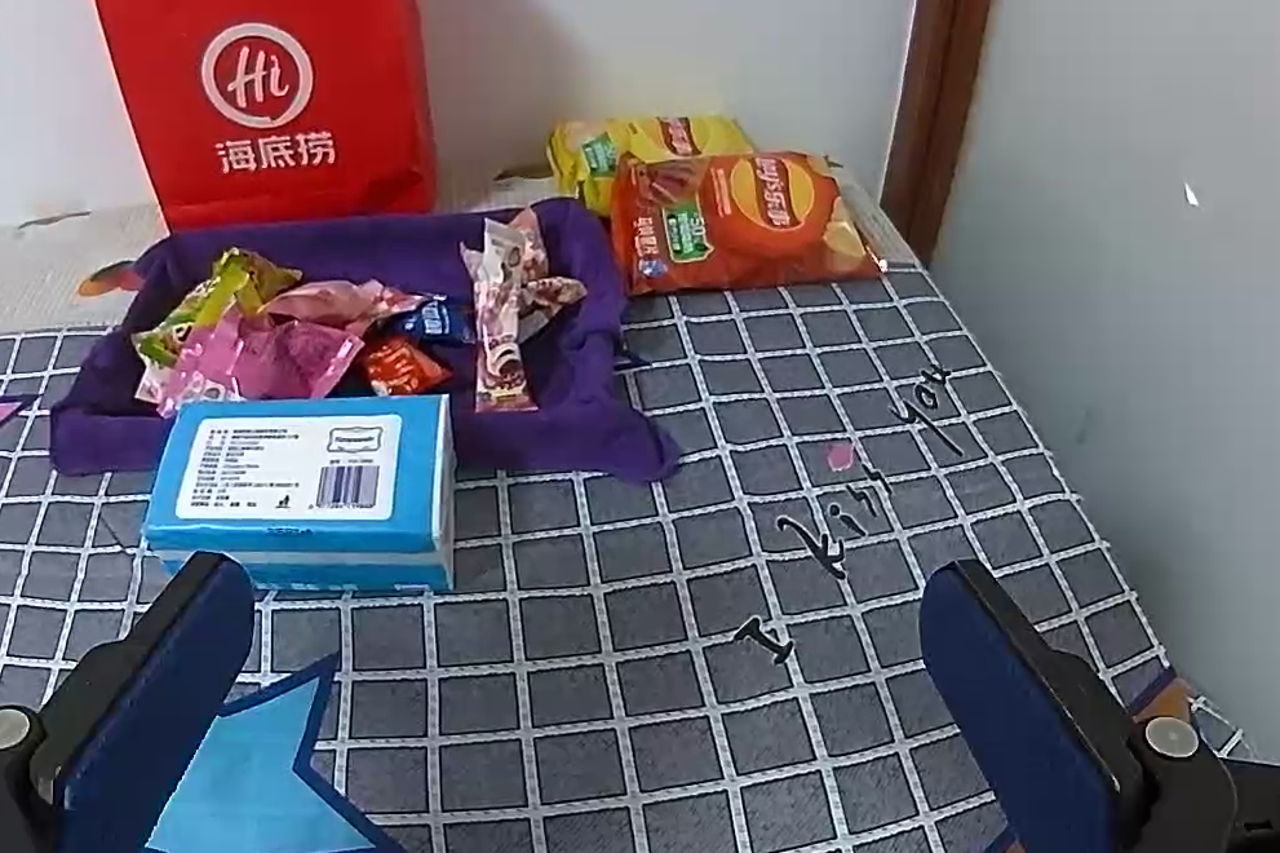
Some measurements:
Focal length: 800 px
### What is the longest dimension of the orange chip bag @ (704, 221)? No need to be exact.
Approx. 7 inches.

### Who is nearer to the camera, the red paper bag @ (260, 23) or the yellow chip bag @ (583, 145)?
The red paper bag.

